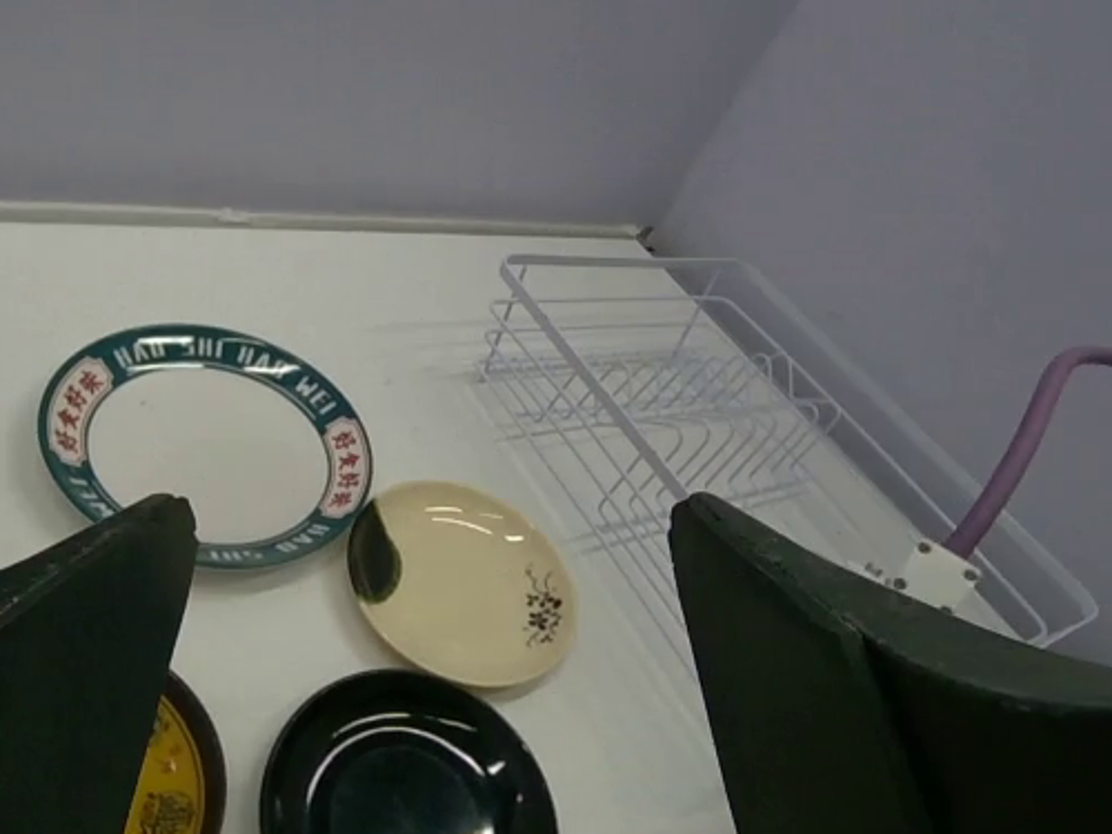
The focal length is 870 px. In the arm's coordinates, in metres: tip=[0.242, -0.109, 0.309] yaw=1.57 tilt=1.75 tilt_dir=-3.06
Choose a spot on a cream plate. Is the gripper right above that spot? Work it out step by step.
Cream plate: at (459, 581)
Going straight down, the gripper lands: below the picture
Error right in the picture ≈ 0.124 m
Error up in the picture ≈ 0.243 m
Picture right, in the arm's axes = (cos(yaw), sin(yaw)) = (cos(1.57), sin(1.57)) = (0.001, 1.000)
Picture up, in the arm's axes = (-sin(yaw), cos(yaw)) = (-1.000, 0.001)
Move = error right * picture right + error up * picture up = 0.124 * (0.001, 1.000) + 0.243 * (-1.000, 0.001) = (-0.243, 0.124) m
Target = tip + move = (0.242, -0.109) + (-0.243, 0.124) = (-0.001, 0.015) m
Length of the move = sqrt((-0.243)^2 + 0.124^2) = 0.273 m
Lined up (within 0.02 m)? 0.273 >= 0.02, so no
